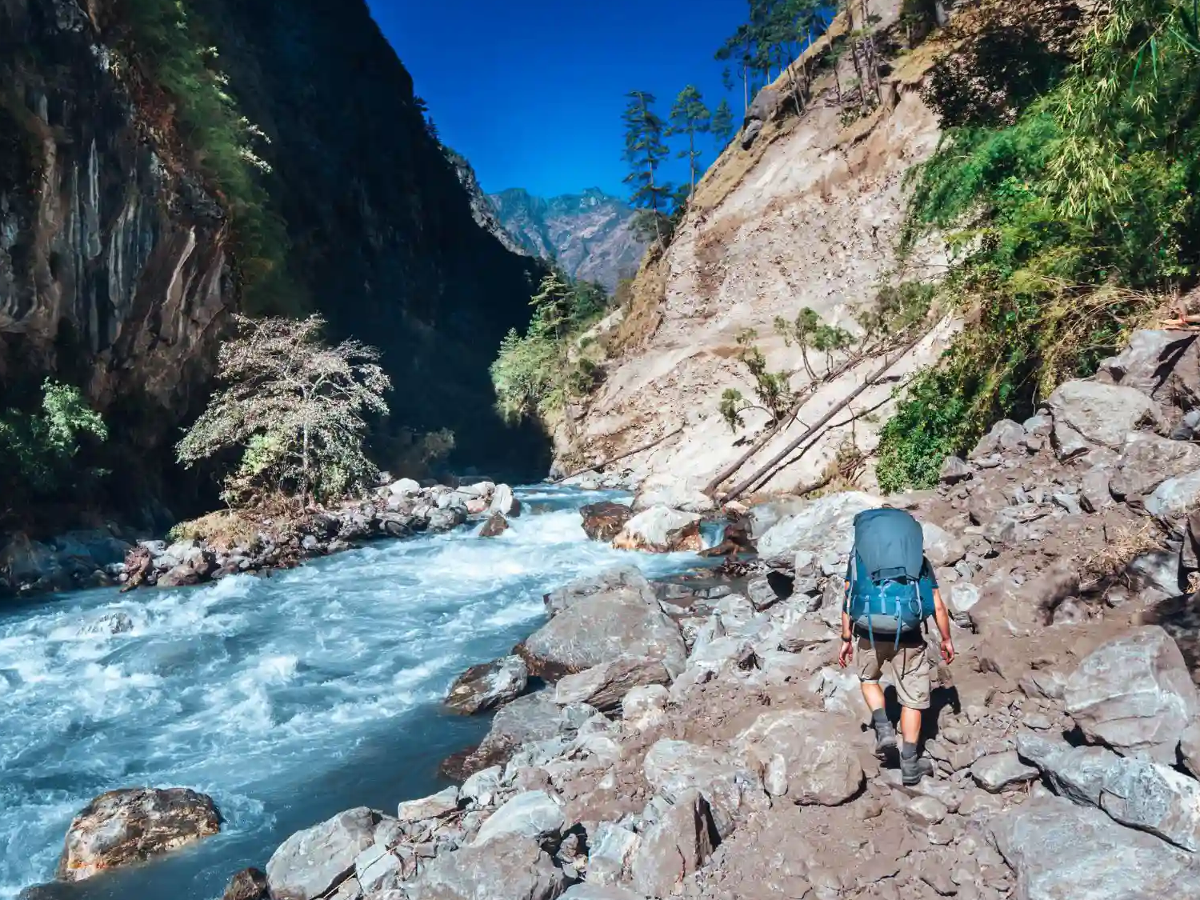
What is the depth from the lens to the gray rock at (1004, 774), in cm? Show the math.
Edge pixels: (978, 786), (1031, 765)
True size across the line of sight ≈ 28.5 cm
Apparent size = √((1031 - 978)² + (786 - 765)²) = 57 px
Focal length ≈ 730 px
Distance = focal length × true size / apparent size = 730 × 28.5 / 57 = 365.0 cm
